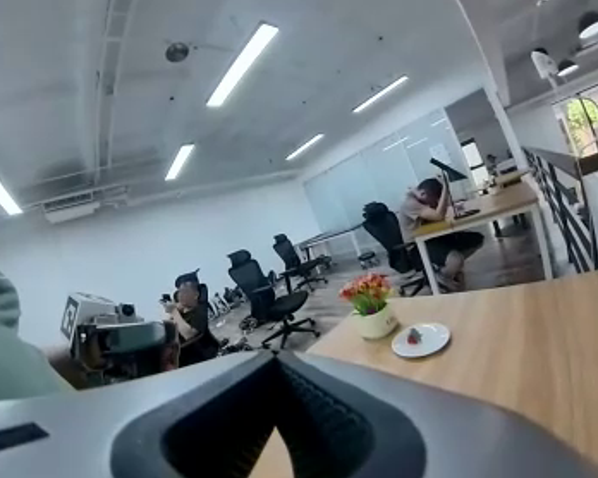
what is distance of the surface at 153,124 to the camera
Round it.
The camera is 364 cm from the surface at 153,124.
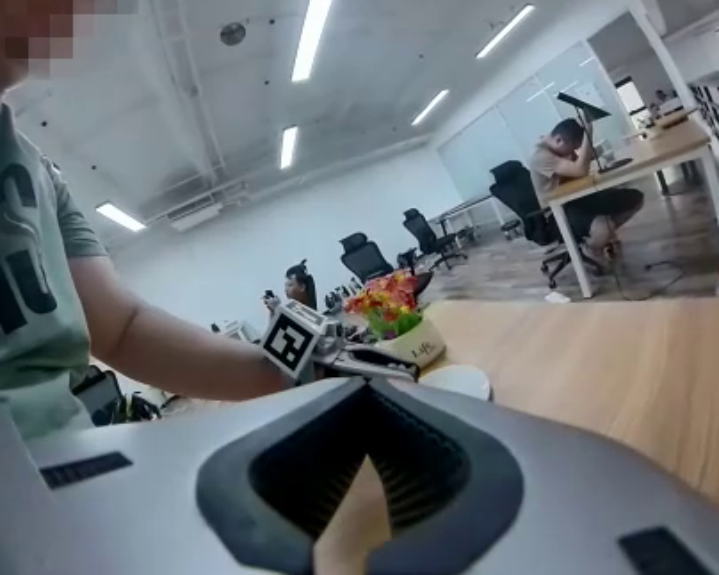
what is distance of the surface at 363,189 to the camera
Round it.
The camera is 551 cm from the surface at 363,189.
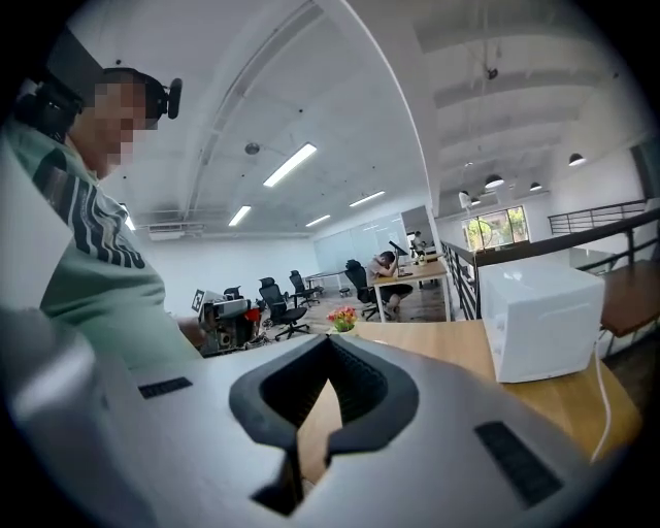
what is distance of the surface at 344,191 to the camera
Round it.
The camera is 546 cm from the surface at 344,191.
